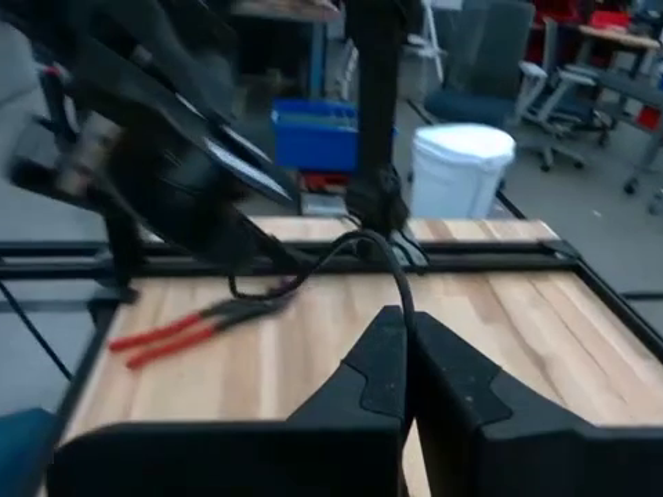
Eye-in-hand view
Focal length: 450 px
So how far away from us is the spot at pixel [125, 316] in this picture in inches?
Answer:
23.4
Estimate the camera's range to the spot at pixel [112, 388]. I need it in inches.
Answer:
19.6
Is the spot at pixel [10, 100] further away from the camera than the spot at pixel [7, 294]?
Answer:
Yep
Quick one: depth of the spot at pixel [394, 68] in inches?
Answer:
20.8
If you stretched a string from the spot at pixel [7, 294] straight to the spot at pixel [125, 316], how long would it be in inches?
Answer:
10.5
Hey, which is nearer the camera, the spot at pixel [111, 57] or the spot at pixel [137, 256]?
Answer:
spot at pixel [111, 57]
